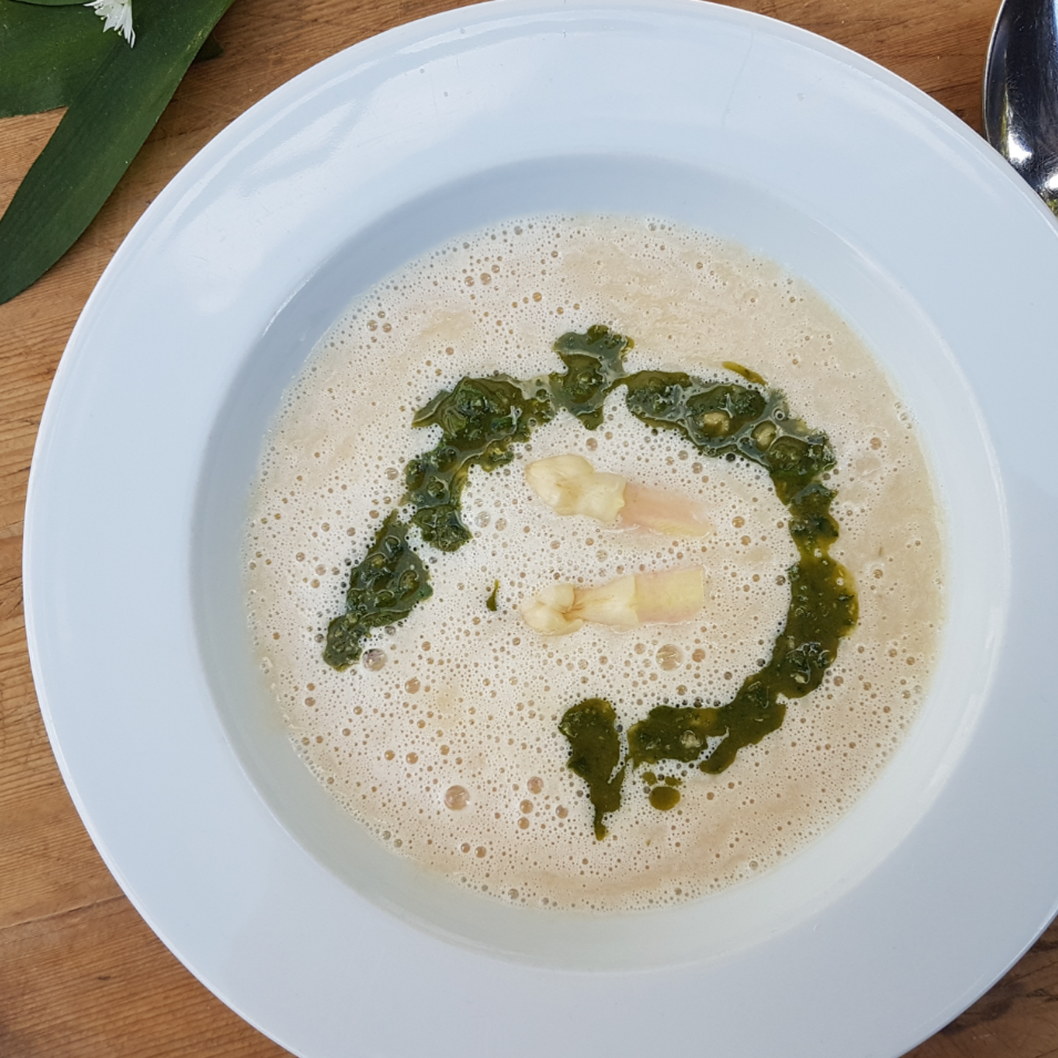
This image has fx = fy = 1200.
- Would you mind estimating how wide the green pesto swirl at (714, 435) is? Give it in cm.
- around 9.9 cm
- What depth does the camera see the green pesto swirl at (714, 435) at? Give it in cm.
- around 24.9 cm
